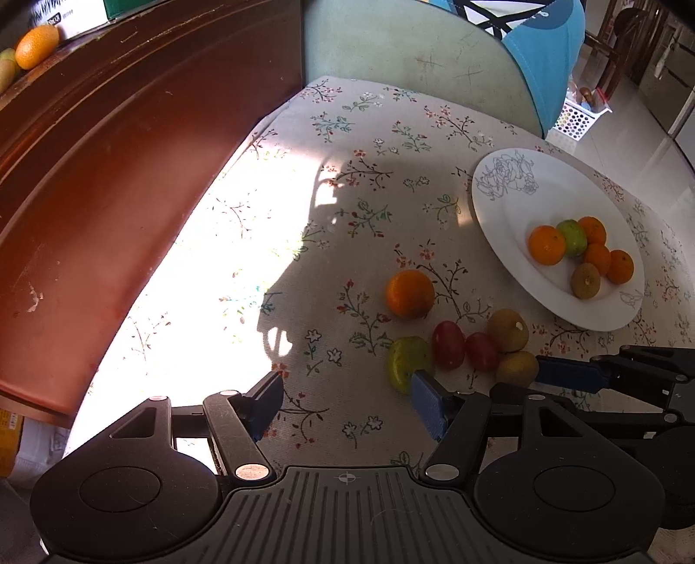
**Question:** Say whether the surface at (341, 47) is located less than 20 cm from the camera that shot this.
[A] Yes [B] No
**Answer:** B

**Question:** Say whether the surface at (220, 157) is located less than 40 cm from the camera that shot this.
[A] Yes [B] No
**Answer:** A

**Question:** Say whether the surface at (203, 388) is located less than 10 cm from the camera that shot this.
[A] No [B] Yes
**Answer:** A

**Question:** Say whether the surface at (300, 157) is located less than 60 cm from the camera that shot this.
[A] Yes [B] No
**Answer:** A

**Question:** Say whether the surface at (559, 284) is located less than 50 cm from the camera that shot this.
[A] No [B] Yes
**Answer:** B

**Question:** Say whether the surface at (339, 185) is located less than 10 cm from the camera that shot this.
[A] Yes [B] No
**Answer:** B

